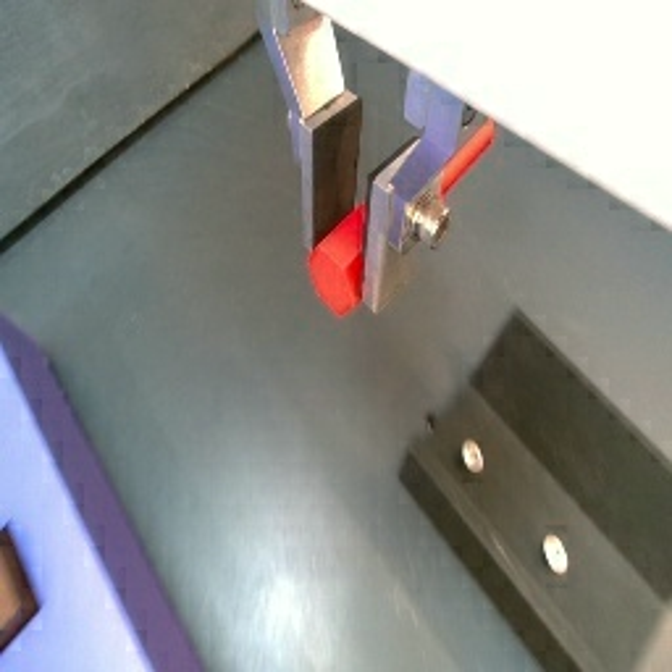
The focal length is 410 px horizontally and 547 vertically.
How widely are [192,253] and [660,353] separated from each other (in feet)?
0.968

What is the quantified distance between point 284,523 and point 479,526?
0.101 m

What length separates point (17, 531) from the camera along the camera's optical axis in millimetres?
172

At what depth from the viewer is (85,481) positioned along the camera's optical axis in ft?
0.654

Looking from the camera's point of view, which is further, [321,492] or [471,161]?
[321,492]

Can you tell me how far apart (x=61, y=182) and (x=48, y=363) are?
107mm

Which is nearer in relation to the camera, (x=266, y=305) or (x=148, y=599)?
(x=148, y=599)

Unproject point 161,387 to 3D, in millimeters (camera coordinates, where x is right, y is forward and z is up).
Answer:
(-101, 249, -22)

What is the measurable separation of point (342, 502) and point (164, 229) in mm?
187

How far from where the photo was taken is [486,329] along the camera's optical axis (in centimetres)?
25.0

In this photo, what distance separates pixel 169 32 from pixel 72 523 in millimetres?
273

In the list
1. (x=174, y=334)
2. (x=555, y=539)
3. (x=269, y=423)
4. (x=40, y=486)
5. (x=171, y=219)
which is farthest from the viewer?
(x=171, y=219)

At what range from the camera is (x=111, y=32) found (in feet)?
0.964

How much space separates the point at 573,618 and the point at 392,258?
0.162 meters

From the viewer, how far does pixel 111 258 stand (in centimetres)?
28.3

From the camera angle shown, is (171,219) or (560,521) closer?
(560,521)

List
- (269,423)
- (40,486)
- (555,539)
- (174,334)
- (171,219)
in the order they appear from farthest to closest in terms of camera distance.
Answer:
(171,219) > (174,334) > (269,423) > (555,539) > (40,486)

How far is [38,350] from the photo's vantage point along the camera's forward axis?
0.247 metres

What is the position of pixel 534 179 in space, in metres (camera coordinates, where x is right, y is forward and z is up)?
(0.145, 0.286, 0.084)

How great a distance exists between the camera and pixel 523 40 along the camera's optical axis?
0.060m

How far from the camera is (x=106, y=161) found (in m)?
0.313

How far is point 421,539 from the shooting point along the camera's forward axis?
0.213 m

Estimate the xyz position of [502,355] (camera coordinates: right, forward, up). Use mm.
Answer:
(93, 219, -7)
